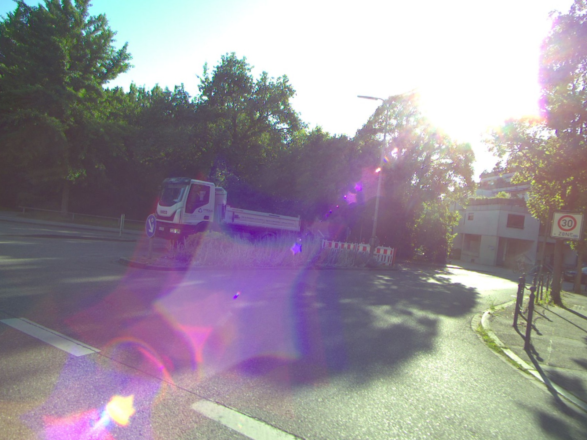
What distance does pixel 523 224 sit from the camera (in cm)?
3817

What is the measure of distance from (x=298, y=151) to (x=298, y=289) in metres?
17.3

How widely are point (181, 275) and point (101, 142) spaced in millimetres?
21321

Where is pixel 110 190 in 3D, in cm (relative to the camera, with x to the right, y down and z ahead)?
(-1507, -233, 3085)

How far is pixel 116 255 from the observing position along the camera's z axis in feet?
37.1

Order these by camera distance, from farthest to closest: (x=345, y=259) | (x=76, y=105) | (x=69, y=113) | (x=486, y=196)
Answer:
1. (x=486, y=196)
2. (x=76, y=105)
3. (x=69, y=113)
4. (x=345, y=259)

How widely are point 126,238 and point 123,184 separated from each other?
1634cm

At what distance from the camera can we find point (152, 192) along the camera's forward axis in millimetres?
30560

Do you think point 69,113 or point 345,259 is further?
point 69,113

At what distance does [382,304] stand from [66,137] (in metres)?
24.0

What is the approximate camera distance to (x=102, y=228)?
22.8 metres

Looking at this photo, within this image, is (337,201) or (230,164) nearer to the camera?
(337,201)

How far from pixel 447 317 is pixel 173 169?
23.7m

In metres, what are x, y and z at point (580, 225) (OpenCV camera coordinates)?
(9.53, 0.17, 11.53)

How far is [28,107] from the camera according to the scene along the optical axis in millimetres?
22431

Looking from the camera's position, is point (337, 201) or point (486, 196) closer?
point (337, 201)

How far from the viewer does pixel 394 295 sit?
1039 centimetres

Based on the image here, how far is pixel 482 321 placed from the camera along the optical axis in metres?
8.20

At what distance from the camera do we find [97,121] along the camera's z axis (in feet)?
85.6

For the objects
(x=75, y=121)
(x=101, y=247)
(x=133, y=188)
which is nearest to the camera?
(x=101, y=247)

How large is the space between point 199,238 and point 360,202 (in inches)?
644

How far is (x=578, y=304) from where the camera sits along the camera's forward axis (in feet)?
46.6

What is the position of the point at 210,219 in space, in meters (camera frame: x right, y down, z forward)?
(-3.27, -0.02, 14.56)
